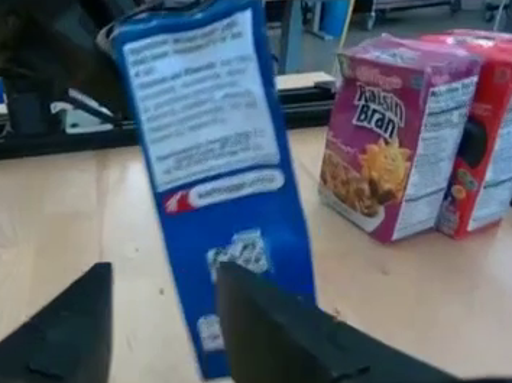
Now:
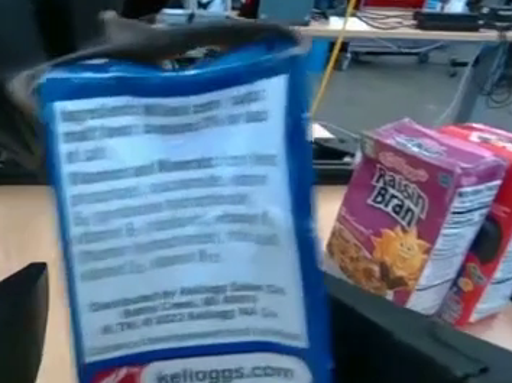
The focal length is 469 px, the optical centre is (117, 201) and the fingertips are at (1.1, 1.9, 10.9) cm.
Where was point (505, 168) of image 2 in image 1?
[480, 64]
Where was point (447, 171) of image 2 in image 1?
[418, 72]
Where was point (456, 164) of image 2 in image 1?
[426, 64]
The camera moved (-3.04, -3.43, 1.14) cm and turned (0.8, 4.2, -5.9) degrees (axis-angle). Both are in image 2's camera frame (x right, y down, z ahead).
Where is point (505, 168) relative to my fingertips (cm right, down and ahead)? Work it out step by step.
Match in image 1: (480, 64)
Lens distortion: small
Corrected for the turn = (480, 64) rotated by (-0.8, -4.2, 5.9) degrees = (438, 112)
Disparity in x = 438 - 505 = -67 px
Pixels from centre = 438 - 117 = 321 px
Depth = (focal length * move right - pixels from centre * move ahead) / disparity = (469 * (-3.04) - 321 * 1.14) / (-67) = (-1425.76 - 365.94) / (-67) = -1791.7 / (-67) = 26.7 cm
Right of the camera ~ 22.4 cm
Down from the camera ~ -1.9 cm
Offset = (right, down, depth) - fingertips = (22.4, -1.9, 26.7) - (1.1, 1.9, 10.9) = (21.3, -3.8, 15.8) cm
Is that point where the fingertips would close? no
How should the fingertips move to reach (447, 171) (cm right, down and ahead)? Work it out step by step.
Match in image 1: (418, 72)
Lens distortion: small
Corrected for the turn = (418, 72) rotated by (-0.8, -4.2, 5.9) degrees = (381, 113)
Disparity in x = 381 - 447 = -66 px
Pixels from centre = 381 - 117 = 264 px
Depth = (focal length * move right - pixels from centre * move ahead) / disparity = (469 * (-3.04) - 264 * 1.14) / (-66) = (-1425.76 - 300.96) / (-66) = -1726.72 / (-66) = 26.2 cm
Right of the camera ~ 18.7 cm
Down from the camera ~ -1.7 cm
Offset = (right, down, depth) - fingertips = (18.7, -1.7, 26.2) - (1.1, 1.9, 10.9) = (17.6, -3.6, 15.3) cm
Is that point where the fingertips would close? no
